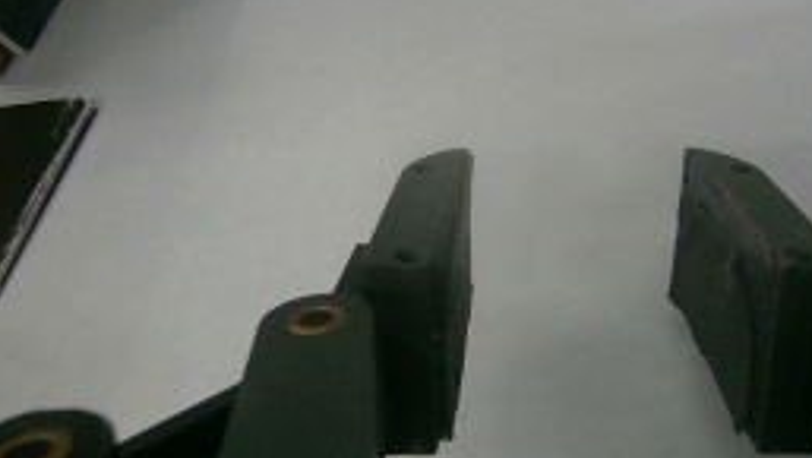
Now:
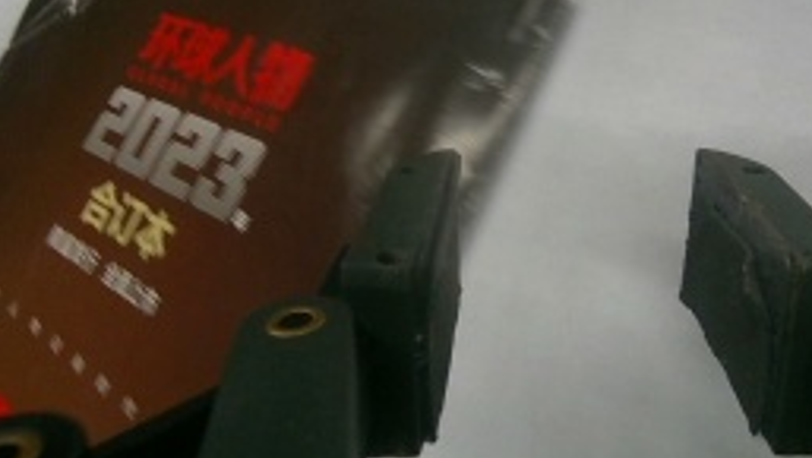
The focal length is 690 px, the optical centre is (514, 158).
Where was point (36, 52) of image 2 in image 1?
out of view
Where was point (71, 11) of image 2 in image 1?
out of view
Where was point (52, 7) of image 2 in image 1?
out of view
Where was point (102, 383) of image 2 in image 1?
out of view
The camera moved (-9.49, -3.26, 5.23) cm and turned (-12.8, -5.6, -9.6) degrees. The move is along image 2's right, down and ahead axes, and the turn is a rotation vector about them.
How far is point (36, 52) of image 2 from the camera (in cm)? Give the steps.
Match in image 1: out of view, so can't triangulate
Estimated depth ~ 25.6 cm
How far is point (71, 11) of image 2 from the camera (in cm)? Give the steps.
Match in image 1: out of view, so can't triangulate
Estimated depth ~ 25.7 cm
